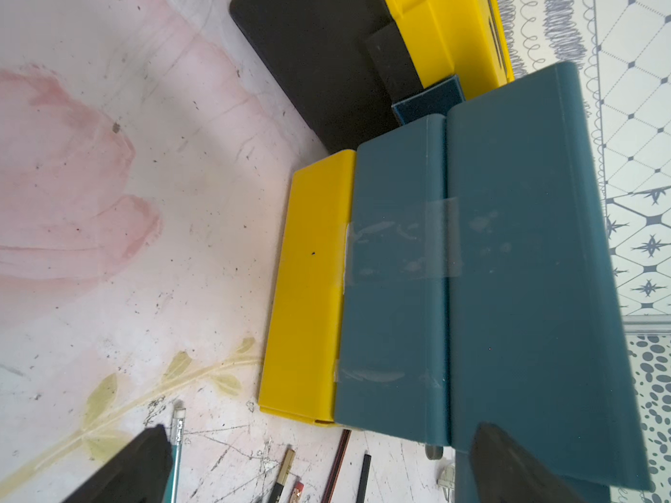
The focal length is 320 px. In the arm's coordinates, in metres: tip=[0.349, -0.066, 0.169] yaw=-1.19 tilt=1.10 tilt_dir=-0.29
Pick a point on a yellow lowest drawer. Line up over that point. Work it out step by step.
Yellow lowest drawer: pixel (310, 291)
Where the gripper would land: (116, 409)
Gap right in the image ~ 0.107 m
Gap up in the image ~ 0.076 m
Image right, in the arm's axes = (cos(yaw), sin(yaw)) = (cos(-1.19), sin(-1.19)) = (0.372, -0.928)
Image up, in the arm's axes = (-sin(yaw), cos(yaw)) = (0.928, 0.372)
Move = gap right * image right + gap up * image up = 0.107 * (0.372, -0.928) + 0.076 * (0.928, 0.372) = (0.110, -0.071) m
Target = tip + move = (0.349, -0.066) + (0.110, -0.071) = (0.459, -0.137) m
Length of the move = sqrt(0.110**2 + (-0.071)**2) = 0.131 m
Lined up already (within 0.02 m)? 0.131 >= 0.02, so no
